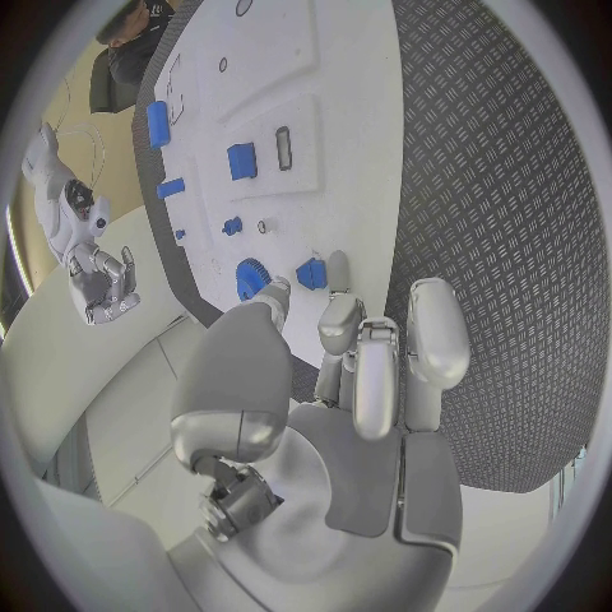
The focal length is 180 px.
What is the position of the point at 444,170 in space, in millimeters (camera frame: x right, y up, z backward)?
(77, 63, -68)

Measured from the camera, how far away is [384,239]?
104 mm

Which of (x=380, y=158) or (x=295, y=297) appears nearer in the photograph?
(x=380, y=158)

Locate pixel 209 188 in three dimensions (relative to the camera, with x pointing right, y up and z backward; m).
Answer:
(-0.118, 0.116, -0.169)

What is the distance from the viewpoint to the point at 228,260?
216 mm

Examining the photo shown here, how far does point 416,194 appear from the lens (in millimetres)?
84

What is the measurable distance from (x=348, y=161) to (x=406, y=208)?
42 millimetres

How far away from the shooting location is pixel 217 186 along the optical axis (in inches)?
6.34

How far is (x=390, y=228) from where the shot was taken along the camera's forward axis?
9.8 cm

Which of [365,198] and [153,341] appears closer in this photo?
[365,198]

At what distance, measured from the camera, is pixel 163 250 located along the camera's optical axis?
16.30 inches

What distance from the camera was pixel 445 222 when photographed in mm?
80

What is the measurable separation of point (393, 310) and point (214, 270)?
0.253 meters

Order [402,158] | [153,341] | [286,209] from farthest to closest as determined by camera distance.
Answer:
1. [153,341]
2. [286,209]
3. [402,158]

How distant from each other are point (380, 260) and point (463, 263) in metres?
0.057

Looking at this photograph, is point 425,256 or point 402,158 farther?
point 425,256

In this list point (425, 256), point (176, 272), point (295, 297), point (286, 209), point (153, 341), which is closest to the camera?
point (425, 256)

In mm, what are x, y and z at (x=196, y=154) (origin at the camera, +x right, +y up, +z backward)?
(-137, 152, -155)

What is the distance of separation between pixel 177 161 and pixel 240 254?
0.170 metres

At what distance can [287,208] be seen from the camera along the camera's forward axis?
0.432ft

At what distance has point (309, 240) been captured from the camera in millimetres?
136

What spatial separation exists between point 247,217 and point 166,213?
1.030 ft

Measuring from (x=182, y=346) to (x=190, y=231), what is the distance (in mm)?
1357
